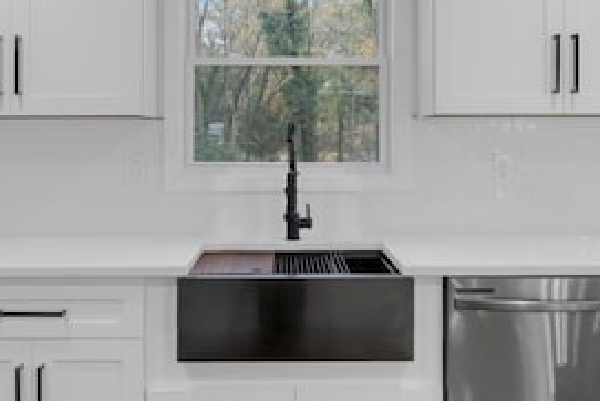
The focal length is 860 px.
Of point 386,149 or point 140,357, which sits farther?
point 386,149

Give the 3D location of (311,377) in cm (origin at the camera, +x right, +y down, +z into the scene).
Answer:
(3, 52, 254)

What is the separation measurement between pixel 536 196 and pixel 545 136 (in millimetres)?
226

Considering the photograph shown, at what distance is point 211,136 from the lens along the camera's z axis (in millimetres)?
3287

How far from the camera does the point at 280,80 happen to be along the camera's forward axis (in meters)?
3.30

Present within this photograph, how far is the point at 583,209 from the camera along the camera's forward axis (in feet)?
10.6

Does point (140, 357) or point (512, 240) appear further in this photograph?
point (512, 240)

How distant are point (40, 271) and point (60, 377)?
318mm

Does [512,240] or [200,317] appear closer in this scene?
[200,317]

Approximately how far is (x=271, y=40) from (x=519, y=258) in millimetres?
1307

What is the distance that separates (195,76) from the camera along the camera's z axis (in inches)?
129

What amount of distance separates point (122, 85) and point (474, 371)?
4.74 feet

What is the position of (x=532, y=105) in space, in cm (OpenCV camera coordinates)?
(77, -32, 287)

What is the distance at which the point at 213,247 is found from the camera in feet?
10.1

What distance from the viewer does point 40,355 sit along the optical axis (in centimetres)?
251

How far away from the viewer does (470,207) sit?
10.6 ft

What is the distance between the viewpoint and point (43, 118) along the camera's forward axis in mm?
3006

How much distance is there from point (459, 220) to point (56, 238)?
148 centimetres

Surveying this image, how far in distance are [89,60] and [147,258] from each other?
0.71 metres

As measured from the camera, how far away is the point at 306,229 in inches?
123

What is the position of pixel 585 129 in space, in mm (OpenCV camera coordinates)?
(1065, -266, 3227)
